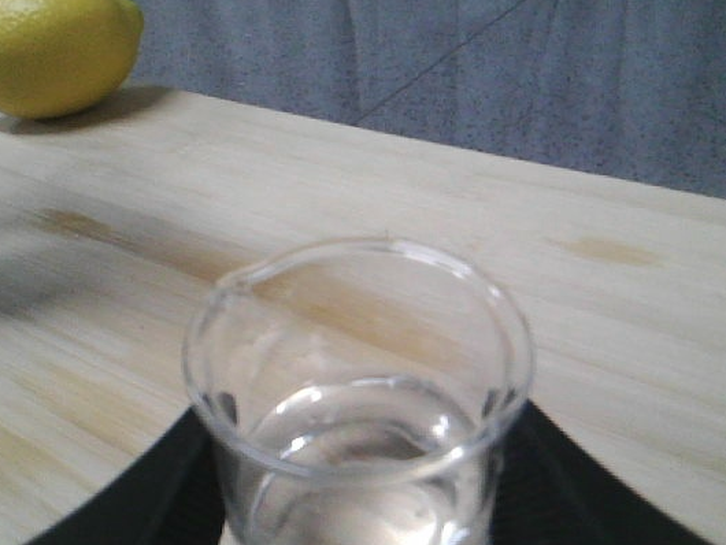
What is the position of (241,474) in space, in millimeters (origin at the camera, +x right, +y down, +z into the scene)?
(-18, 31, 103)

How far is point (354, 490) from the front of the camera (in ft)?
0.360

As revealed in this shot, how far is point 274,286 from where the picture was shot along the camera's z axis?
0.404 ft

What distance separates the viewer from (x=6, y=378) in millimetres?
184

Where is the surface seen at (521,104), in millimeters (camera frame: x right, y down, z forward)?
(83, -88, 349)

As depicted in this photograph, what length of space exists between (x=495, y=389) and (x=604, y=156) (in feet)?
0.587

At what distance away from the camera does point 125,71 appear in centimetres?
32.6

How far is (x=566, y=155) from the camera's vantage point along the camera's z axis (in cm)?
30.2

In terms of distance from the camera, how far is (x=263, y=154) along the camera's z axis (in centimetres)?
28.4

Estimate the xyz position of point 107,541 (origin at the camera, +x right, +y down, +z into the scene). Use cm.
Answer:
(-2.7, 2.9, 7.3)

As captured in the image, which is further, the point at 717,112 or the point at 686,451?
the point at 717,112

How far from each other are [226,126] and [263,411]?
0.193 meters

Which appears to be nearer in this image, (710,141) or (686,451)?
(686,451)

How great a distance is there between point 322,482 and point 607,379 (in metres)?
0.100

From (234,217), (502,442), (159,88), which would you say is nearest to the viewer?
(502,442)

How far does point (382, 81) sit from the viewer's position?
0.389 m

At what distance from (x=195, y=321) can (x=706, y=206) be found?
0.561ft

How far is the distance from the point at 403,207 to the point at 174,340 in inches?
3.74

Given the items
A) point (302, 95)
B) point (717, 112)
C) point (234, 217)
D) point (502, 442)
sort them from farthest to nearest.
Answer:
point (302, 95) → point (717, 112) → point (234, 217) → point (502, 442)

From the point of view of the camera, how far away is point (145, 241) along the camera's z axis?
0.235m

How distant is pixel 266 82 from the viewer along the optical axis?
40.2 centimetres

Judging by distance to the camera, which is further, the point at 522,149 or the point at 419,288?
the point at 522,149

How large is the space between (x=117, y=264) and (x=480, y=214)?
124 millimetres
